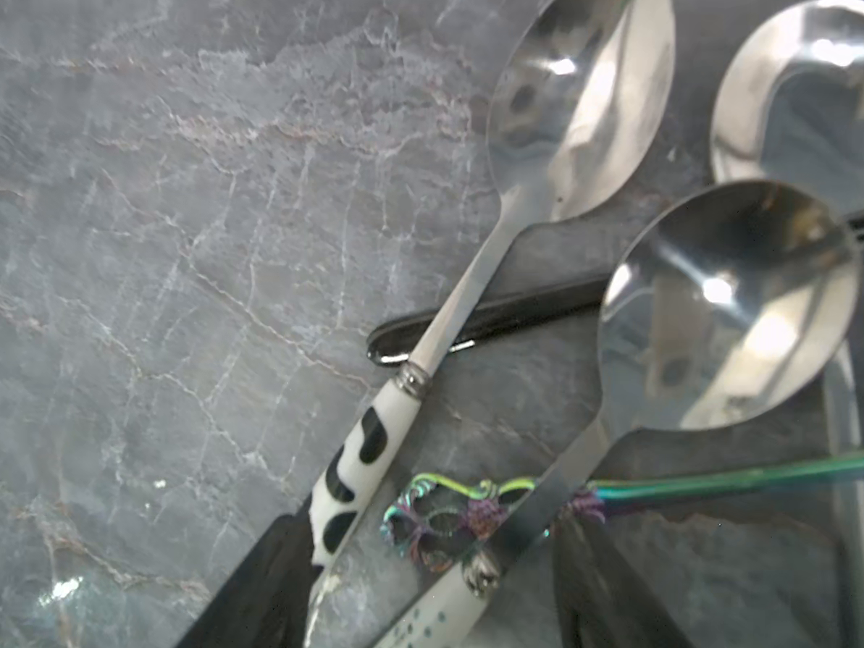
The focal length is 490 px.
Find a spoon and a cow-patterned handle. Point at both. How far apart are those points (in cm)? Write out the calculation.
Spoon: pixel (579, 101), depth ≈ 11.2 cm
Cow-patterned handle: pixel (356, 469), depth ≈ 11.5 cm
Offset in the image plane ≈ 9.6 cm
Depth offset = 11.5 - 11.2 = 0.3 cm
Straight-line distance = √(offset in the image plane² + depth offset²) = √(9.6² + 0.3²) = 9.6 cm
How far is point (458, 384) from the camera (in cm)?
12.0
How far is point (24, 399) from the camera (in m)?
0.169
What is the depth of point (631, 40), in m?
0.107
